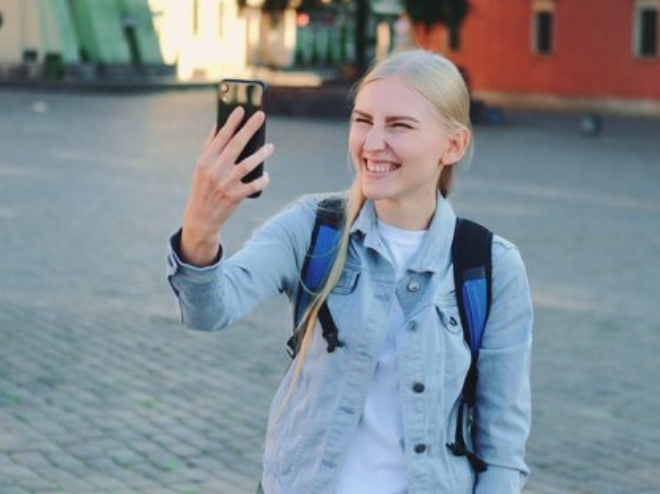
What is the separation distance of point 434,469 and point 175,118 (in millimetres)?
35825

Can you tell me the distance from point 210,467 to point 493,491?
3981 mm

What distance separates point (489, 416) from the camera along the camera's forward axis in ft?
10.6

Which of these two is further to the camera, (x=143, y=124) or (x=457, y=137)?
(x=143, y=124)

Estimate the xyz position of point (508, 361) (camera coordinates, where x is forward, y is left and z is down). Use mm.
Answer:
(3216, -347, 223)

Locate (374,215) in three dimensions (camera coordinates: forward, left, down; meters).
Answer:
(3.17, -0.09, -0.06)

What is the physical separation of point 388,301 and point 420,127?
1.08 ft

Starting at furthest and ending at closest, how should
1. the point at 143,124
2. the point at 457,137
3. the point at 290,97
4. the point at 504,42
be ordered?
the point at 504,42 → the point at 290,97 → the point at 143,124 → the point at 457,137

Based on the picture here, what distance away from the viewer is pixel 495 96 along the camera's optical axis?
2071 inches

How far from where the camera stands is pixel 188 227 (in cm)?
279

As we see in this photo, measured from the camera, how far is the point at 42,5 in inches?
2230

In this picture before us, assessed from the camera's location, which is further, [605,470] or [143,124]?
[143,124]

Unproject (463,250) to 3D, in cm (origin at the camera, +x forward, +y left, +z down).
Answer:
(319, -26, 1)

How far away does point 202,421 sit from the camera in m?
7.95

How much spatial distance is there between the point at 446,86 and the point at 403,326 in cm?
46

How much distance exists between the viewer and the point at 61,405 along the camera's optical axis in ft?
26.5

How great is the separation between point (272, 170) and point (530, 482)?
17775 millimetres

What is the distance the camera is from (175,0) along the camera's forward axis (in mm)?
66001

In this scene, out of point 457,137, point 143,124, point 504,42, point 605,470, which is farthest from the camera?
point 504,42

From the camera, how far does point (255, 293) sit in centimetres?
304

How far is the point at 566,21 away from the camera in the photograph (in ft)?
161

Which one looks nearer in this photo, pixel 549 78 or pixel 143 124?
pixel 143 124

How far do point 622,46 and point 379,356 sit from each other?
44646mm
